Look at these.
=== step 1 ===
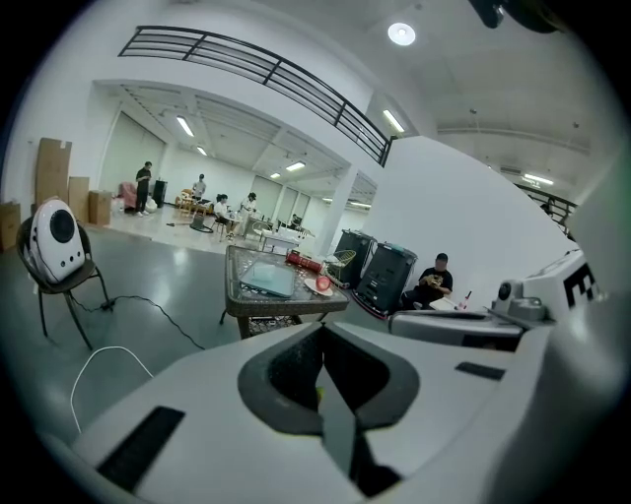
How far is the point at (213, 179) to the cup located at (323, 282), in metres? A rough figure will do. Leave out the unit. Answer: 6.0
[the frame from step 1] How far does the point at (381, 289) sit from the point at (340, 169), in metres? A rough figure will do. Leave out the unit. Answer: 3.3
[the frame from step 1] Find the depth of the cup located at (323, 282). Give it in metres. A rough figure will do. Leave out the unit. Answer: 0.8
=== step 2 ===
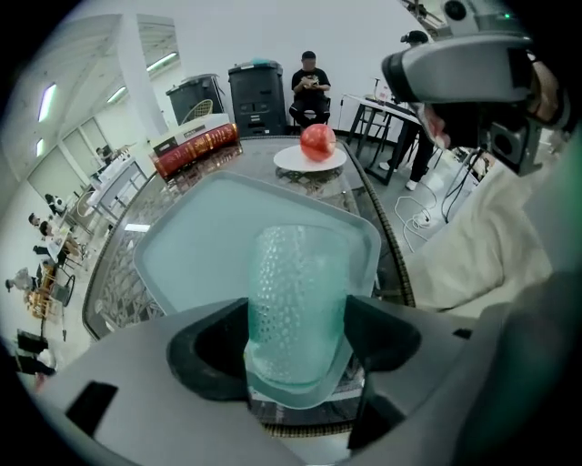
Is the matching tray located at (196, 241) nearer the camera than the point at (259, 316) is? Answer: Nope.
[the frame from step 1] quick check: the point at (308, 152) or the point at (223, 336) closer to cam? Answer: point at (223, 336)
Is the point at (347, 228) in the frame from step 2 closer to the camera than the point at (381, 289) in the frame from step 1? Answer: Yep.
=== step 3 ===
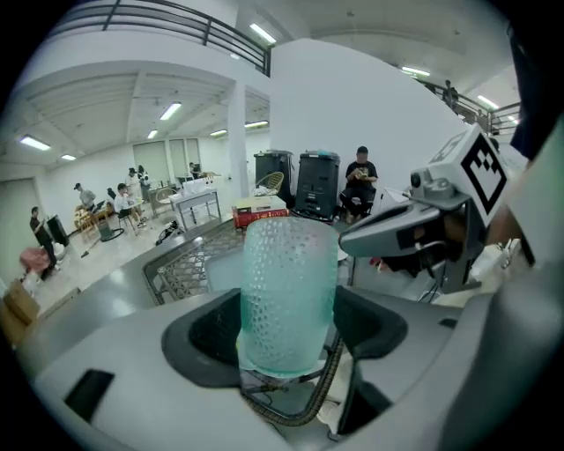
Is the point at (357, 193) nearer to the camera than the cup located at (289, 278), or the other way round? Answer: cup located at (289, 278)
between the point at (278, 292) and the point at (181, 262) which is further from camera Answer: point at (181, 262)
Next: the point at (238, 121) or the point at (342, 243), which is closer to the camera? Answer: point at (342, 243)
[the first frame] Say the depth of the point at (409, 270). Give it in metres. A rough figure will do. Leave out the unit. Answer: 2.0
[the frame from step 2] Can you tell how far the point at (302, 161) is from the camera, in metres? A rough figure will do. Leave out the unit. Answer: 0.3
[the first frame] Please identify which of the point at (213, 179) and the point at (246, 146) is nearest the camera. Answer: point at (246, 146)
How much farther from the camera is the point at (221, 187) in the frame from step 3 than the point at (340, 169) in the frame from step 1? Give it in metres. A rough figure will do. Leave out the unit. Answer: 0.6
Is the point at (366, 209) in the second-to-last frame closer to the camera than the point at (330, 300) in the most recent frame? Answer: Nope.
